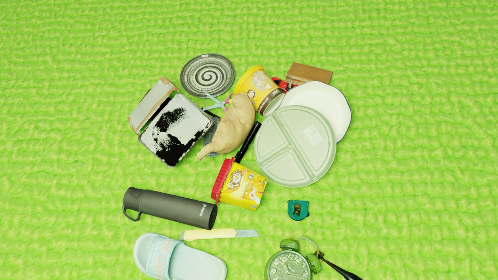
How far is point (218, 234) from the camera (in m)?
0.910
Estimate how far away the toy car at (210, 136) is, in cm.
104.1
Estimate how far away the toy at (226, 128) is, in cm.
97.9
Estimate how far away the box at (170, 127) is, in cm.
101.2
